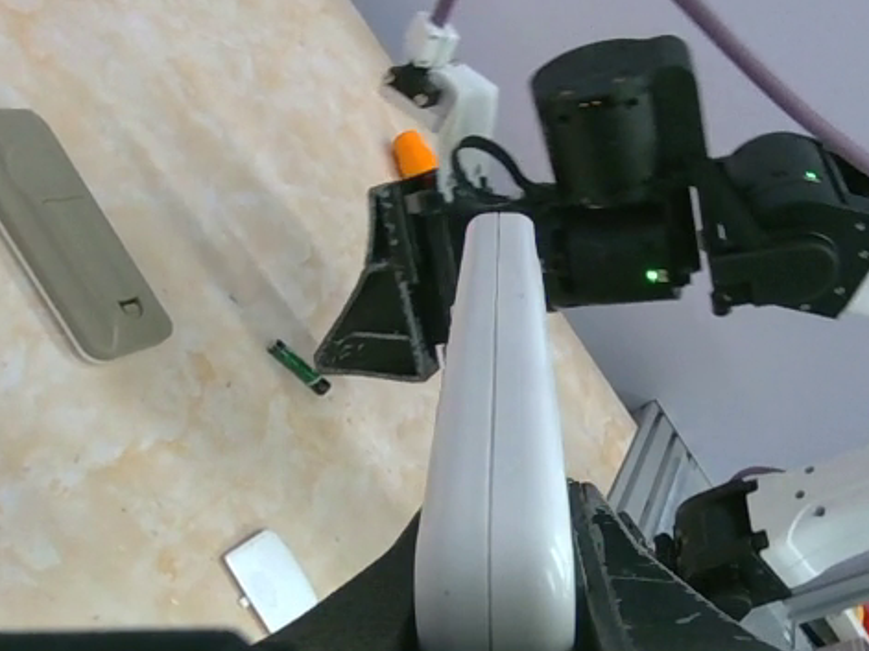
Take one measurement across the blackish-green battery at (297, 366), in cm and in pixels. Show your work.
Physical size ≈ 4.4 cm
Endpoints: (271, 343), (327, 392)
Size in pixels = sqrt((327 - 271)^2 + (392 - 343)^2) = 74 px
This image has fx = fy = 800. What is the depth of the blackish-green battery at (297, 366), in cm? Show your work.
Distance = focal length * physical size / size in pixels = 800 * 4.4 / 74 = 47.6 cm
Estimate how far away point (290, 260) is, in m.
0.525
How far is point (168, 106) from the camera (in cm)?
49.7
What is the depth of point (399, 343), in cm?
42.4
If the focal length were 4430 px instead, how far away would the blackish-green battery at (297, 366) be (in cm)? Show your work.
Distance = focal length * physical size / size in pixels = 4430 * 4.4 / 74 = 263.4 cm
